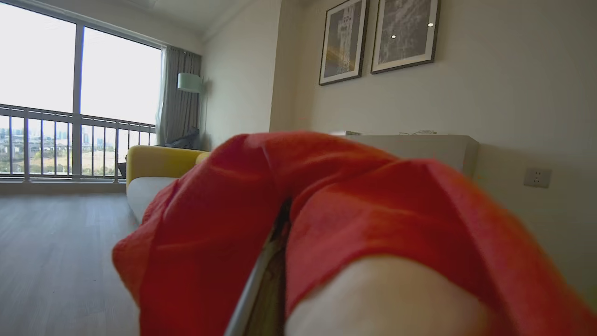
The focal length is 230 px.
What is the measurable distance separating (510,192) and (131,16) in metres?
3.656

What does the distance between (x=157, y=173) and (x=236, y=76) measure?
1.221 meters

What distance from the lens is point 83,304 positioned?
90.8 cm

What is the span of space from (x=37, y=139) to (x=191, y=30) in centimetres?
210.3

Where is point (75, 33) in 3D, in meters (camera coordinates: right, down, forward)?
(-2.418, -1.465, 2.398)

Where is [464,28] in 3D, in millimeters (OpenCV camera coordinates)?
(839, -699, 1131)

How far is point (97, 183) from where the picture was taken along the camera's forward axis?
2644 millimetres

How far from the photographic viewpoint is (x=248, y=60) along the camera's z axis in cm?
216.1

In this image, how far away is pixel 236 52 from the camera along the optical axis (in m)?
2.335

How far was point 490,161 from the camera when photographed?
1.036m

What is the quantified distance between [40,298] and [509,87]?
2.205m

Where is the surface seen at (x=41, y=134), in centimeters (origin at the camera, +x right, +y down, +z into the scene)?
(-275.4, -36.1, 236.7)

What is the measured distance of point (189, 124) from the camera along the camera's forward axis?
3023 millimetres

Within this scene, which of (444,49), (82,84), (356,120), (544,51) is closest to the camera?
(544,51)

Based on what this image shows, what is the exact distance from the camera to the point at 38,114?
91.68 inches

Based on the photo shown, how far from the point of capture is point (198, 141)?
2.946 metres

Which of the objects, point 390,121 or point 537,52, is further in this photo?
point 390,121

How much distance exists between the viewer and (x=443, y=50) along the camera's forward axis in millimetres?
1198

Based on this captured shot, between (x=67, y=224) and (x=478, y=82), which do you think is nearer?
(x=478, y=82)

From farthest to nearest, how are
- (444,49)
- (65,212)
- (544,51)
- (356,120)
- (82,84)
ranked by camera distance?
(82,84) → (65,212) → (356,120) → (444,49) → (544,51)

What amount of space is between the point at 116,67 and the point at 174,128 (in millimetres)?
923

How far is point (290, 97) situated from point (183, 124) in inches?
69.03

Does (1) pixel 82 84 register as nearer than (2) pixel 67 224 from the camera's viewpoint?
No
